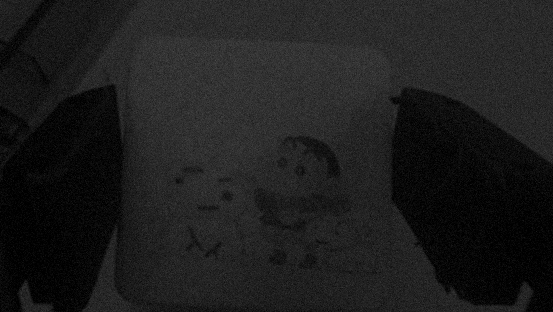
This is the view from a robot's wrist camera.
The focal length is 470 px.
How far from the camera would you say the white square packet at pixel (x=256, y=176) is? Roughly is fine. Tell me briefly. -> Maybe 9 centimetres.
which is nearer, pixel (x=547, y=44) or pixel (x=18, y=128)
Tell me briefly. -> Looks like pixel (x=18, y=128).
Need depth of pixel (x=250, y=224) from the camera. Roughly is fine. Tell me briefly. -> It's about 9 centimetres away.
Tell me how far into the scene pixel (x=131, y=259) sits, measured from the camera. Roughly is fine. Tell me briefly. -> It's roughly 9 centimetres from the lens.
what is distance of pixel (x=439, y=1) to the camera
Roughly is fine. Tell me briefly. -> It's roughly 19 centimetres from the lens.
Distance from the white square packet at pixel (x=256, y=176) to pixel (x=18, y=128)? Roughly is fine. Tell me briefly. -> Somewhere around 9 centimetres.
